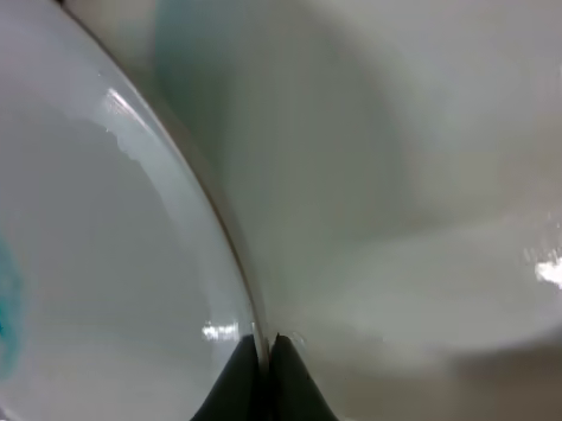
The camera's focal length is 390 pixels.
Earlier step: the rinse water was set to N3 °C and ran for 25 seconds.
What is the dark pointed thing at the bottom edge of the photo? The gripper's fingertips
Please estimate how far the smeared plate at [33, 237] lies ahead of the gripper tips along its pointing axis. 4.2 cm
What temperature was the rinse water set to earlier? N3 °C
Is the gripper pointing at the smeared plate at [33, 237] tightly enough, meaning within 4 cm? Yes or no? no
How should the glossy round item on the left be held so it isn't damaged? Gently but firmly by its edge
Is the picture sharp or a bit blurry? A bit blurry
